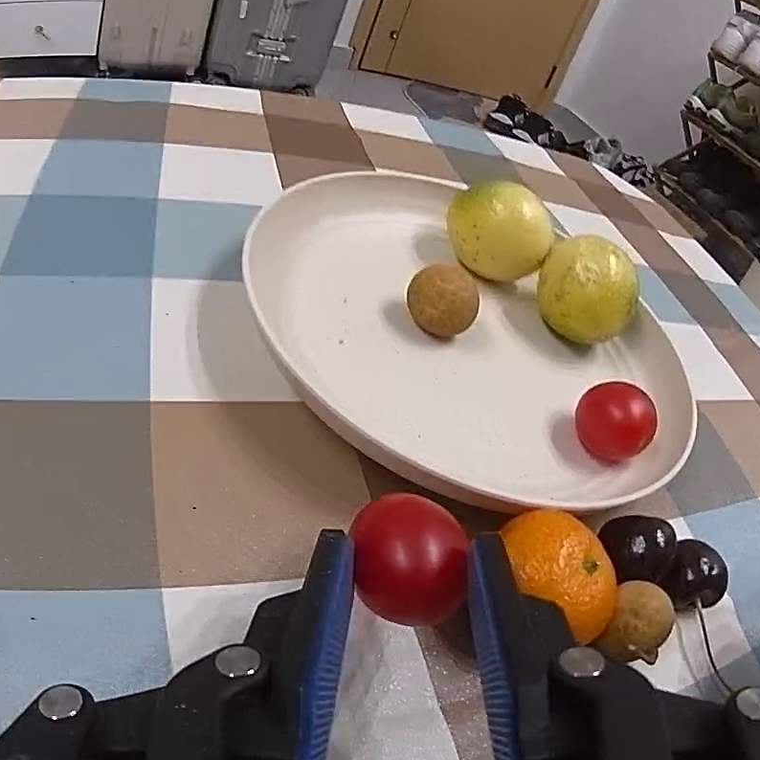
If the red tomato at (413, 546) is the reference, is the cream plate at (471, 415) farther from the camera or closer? farther
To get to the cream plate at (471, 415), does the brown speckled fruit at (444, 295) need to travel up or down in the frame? down
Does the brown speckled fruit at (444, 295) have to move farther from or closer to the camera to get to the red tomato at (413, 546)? closer
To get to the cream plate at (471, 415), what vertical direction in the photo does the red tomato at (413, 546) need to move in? up
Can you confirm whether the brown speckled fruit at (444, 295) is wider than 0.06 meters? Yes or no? No.
